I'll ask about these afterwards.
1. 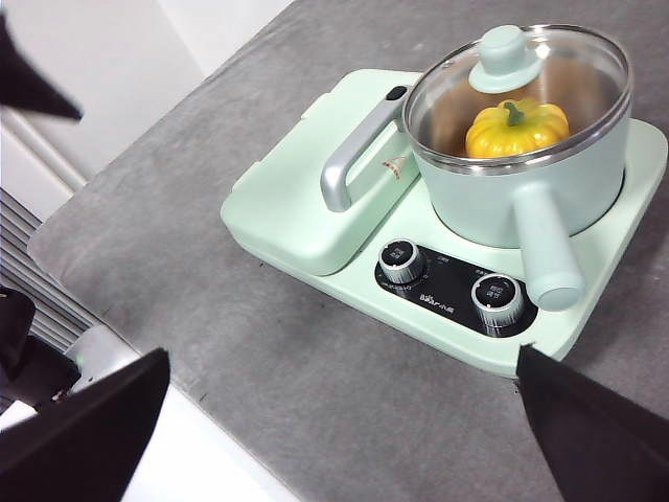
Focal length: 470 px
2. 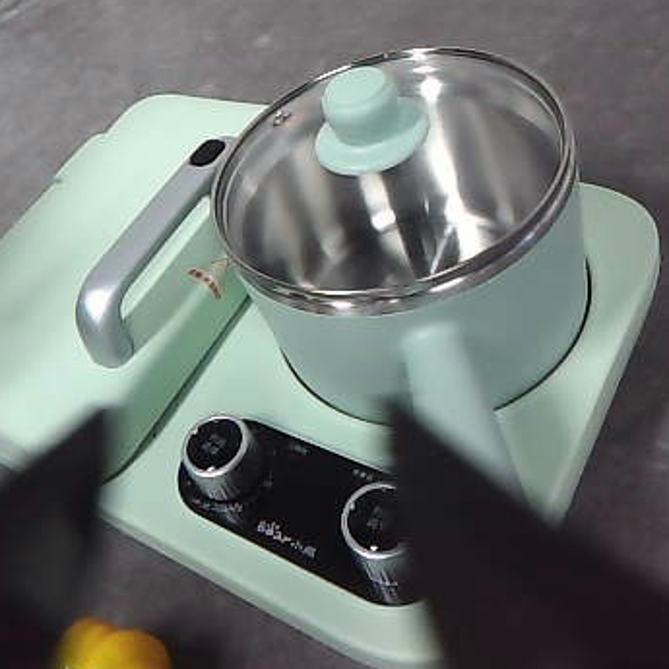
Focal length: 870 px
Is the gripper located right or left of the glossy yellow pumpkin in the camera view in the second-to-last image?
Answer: Left
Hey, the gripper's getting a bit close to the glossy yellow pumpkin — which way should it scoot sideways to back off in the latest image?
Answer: Right
